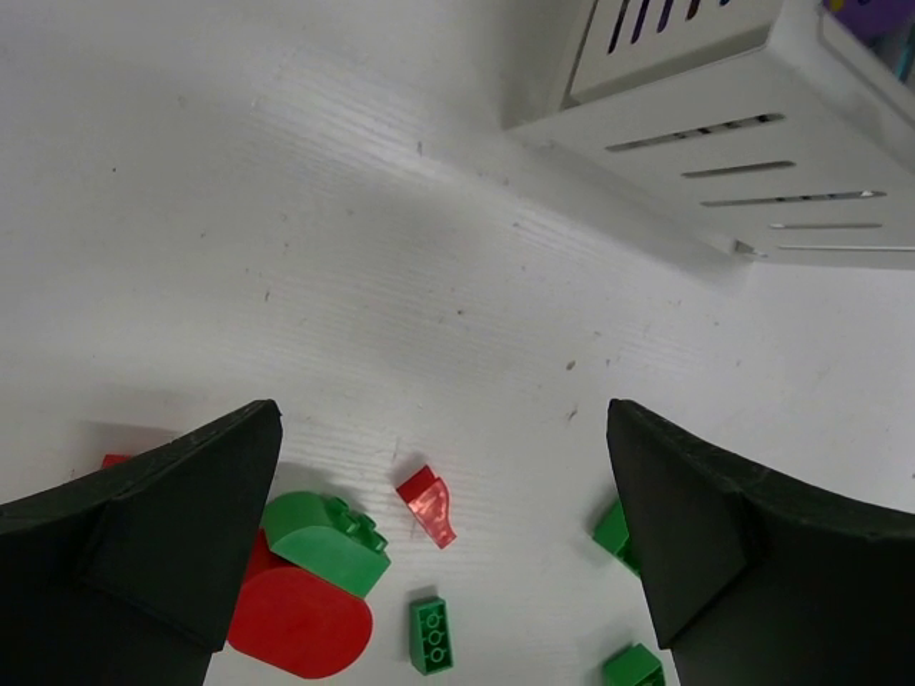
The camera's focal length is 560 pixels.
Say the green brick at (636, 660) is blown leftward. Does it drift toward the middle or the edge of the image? the middle
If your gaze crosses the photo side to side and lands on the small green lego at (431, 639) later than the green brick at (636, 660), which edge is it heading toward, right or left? left
